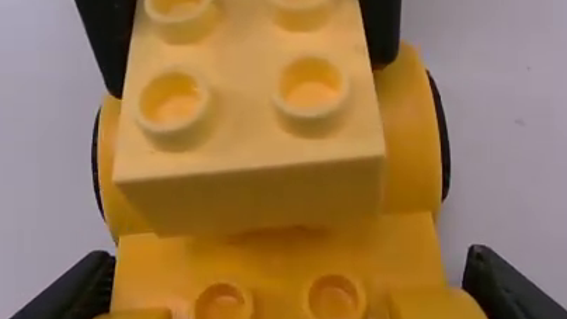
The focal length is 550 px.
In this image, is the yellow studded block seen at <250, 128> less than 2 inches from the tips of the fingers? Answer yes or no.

yes

